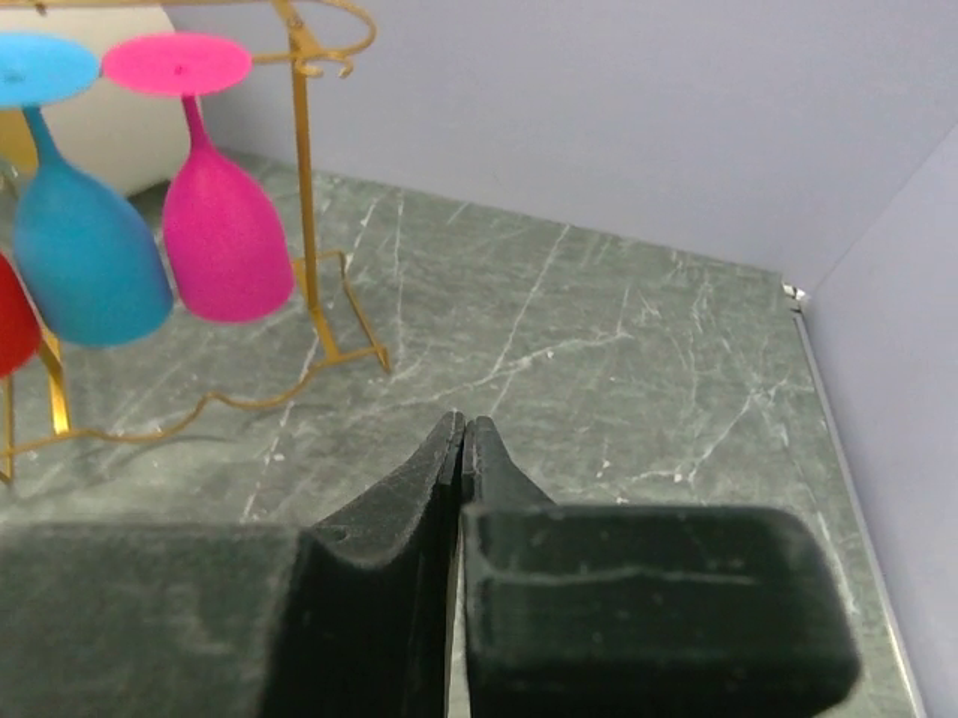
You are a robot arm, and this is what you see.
Compared with the jaws, is the gold rack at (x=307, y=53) on the left or the right? Tell me briefly. Answer: Easy: left.
How far must the jaws travel forward to reach the level of the gold rack? [cm] Tell me briefly. Answer: Approximately 29.2 centimetres.
